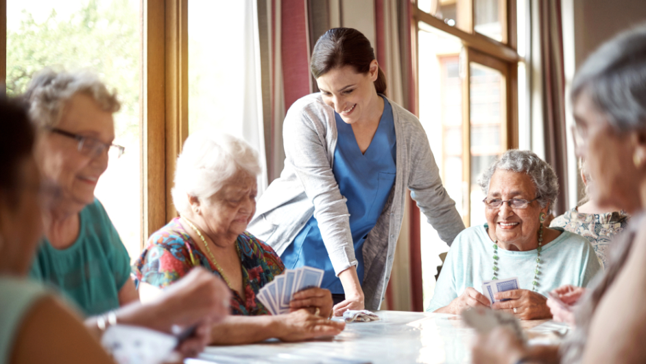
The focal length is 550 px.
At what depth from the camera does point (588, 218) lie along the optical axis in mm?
2872

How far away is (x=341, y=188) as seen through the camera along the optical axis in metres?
2.38

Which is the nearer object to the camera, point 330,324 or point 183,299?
point 183,299

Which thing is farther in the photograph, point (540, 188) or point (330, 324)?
point (540, 188)

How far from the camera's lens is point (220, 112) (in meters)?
2.83

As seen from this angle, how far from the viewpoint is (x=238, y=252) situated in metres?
1.81

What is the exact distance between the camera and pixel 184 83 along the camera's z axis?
103 inches

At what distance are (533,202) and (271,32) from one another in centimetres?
158

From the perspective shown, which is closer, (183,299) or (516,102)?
(183,299)

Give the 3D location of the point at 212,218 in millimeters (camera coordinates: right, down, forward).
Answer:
(-332, 111, 1663)

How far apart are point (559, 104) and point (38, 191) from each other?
6110 mm

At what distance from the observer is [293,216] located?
2342mm

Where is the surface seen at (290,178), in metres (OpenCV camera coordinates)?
(-0.14, -0.01, 2.40)

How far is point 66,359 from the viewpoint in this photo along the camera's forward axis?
0.71 meters

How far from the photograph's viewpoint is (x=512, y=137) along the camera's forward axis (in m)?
6.11

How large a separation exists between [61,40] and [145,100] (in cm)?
44

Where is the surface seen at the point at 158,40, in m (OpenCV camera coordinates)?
(-0.77, -0.66, 2.58)

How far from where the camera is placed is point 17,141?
759 mm

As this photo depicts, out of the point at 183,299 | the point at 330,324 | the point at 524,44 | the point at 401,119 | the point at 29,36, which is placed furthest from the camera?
the point at 524,44

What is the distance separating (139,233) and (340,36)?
4.29 feet

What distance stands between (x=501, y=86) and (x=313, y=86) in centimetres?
357

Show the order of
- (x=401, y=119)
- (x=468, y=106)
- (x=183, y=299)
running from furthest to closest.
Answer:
1. (x=468, y=106)
2. (x=401, y=119)
3. (x=183, y=299)

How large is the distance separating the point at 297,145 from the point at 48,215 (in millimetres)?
1106
